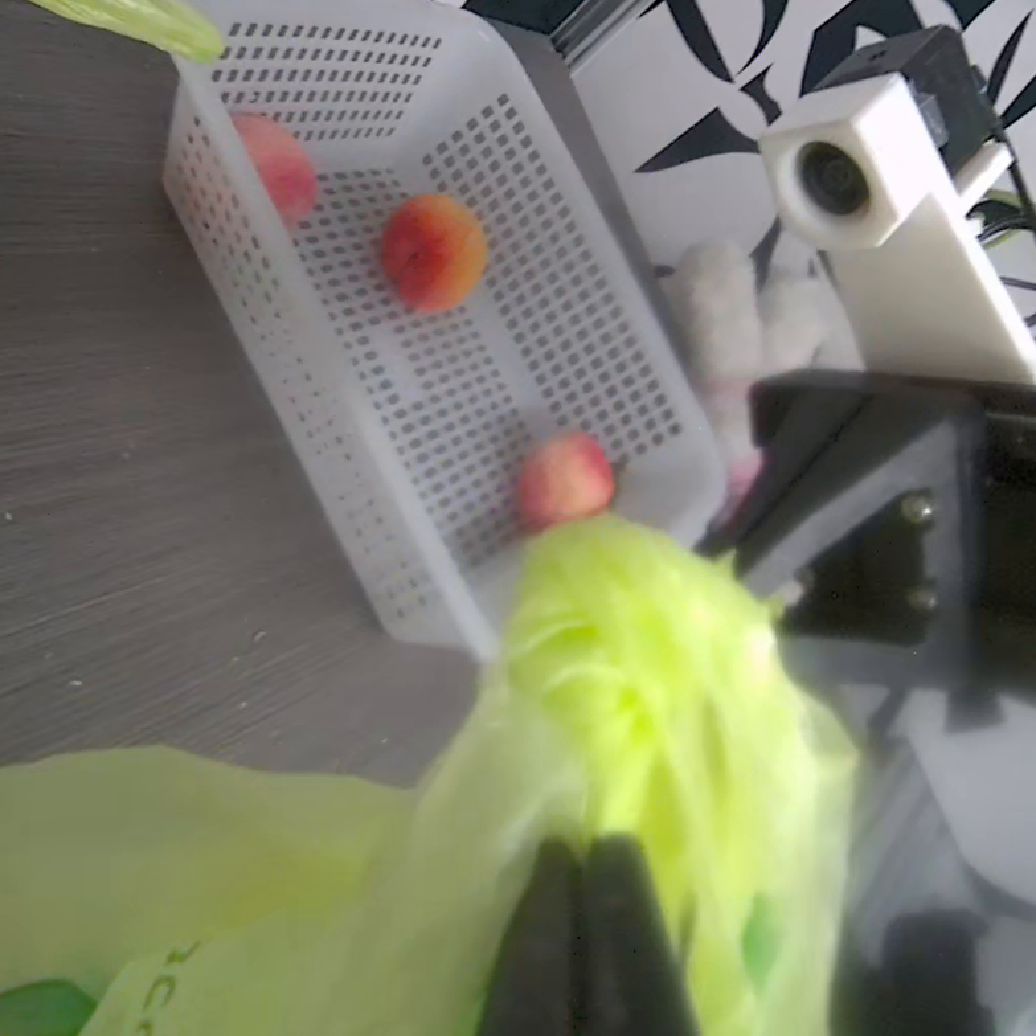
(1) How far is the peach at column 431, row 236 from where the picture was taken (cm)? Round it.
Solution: Around 55 centimetres.
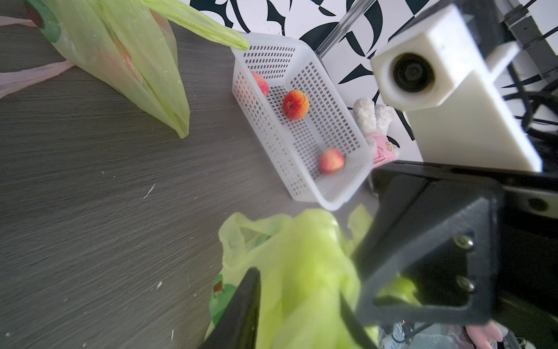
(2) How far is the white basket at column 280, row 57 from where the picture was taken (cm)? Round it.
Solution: Around 47 centimetres.
